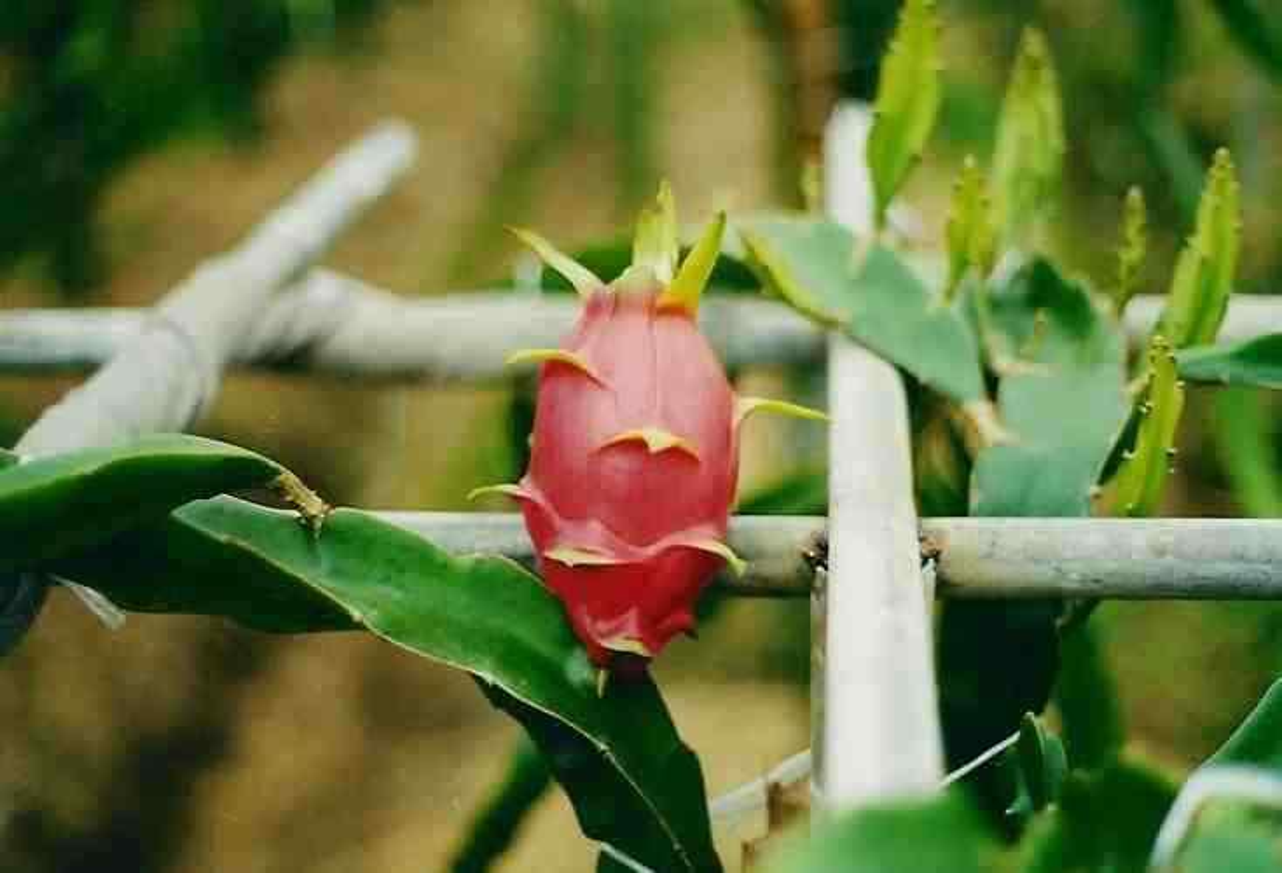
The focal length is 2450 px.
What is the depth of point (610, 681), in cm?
67.8
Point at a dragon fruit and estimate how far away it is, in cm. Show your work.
Pixel: (633, 447)
Opposite edges: (619, 667), (664, 185)
Apparent size = √((664 - 619)² + (667 - 185)²) = 484 px
Actual size ≈ 12.9 cm
Distance from the camera = focal length · actual size / apparent size = 2450 · 12.9 / 484 = 65.3 cm
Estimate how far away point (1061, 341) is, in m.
0.850
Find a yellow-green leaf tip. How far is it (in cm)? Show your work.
Pixel: (696, 269)
Opposite edges: (675, 308), (723, 213)
Apparent size = √((723 - 675)² + (308 - 213)²) = 106 px
Actual size ≈ 2.9 cm
Distance from the camera = focal length · actual size / apparent size = 2450 · 2.9 / 106 = 67.0 cm
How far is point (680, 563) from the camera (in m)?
0.651
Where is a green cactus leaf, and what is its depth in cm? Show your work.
Pixel: (1027, 479)
Opposite edges: (980, 793), (1064, 280)
Apparent size = √((1064 - 980)² + (793 - 280)²) = 520 px
Actual size ≈ 17.3 cm
Distance from the camera = focal length · actual size / apparent size = 2450 · 17.3 / 520 = 81.5 cm
